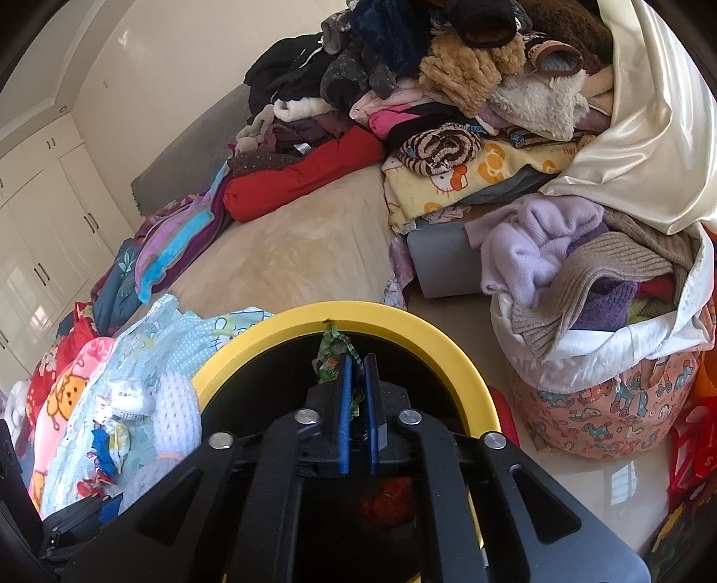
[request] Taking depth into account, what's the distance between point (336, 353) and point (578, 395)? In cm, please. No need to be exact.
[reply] about 38 cm
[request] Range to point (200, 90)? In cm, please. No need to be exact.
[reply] about 125 cm
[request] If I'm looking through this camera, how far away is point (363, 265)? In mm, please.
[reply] about 602 mm
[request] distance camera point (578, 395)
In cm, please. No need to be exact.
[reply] about 28 cm
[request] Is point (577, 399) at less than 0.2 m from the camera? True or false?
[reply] false
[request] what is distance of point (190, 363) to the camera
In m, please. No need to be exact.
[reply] about 0.32 m
